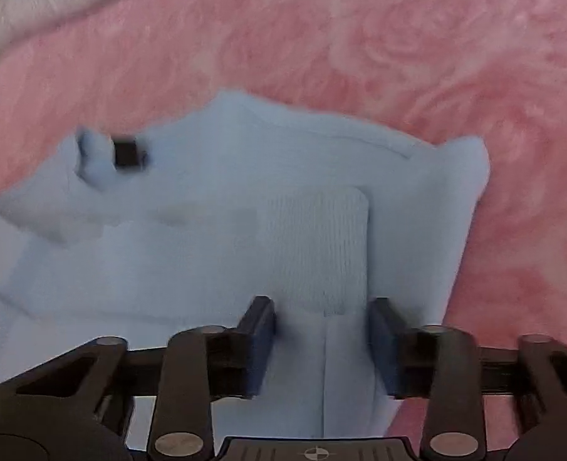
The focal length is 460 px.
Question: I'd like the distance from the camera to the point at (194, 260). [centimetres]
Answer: The point at (194, 260) sits about 21.5 centimetres away.

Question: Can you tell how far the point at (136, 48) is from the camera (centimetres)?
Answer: The point at (136, 48) sits about 53.3 centimetres away.

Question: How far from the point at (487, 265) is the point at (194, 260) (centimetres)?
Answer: Around 12.9 centimetres.

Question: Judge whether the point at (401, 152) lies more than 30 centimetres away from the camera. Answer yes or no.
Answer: No.

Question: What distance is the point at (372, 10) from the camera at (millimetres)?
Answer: Close to 336 millimetres.

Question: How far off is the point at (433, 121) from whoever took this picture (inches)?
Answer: I'd estimate 9.4 inches.

